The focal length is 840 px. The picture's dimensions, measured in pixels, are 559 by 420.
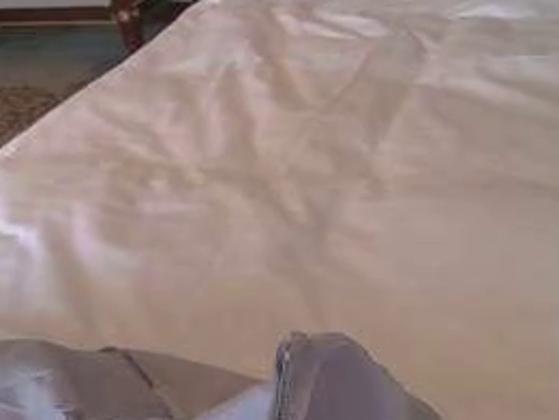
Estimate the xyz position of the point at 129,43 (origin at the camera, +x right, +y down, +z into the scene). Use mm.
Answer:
(-599, -658, 3359)

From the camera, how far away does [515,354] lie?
0.63m

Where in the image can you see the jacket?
[116, 414]

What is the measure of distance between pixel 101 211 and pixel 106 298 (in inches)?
6.08

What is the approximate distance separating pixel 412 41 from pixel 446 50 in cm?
6.6

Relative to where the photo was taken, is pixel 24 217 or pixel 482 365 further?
pixel 24 217

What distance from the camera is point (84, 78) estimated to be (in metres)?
3.42

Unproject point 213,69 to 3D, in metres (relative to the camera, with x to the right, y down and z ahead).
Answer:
(-0.102, -0.211, 1.281)

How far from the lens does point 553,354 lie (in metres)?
0.62

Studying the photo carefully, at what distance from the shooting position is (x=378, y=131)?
1.01 m

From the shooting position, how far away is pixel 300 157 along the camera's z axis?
0.95 meters

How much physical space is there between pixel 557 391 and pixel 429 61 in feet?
2.38

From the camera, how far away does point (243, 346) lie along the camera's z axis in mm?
673

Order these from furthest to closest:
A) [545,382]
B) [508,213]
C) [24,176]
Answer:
[24,176], [508,213], [545,382]

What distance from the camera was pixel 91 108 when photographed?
1167mm

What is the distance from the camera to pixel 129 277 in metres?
0.76

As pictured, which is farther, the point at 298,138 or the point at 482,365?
the point at 298,138

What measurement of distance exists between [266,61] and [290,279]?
62.9cm
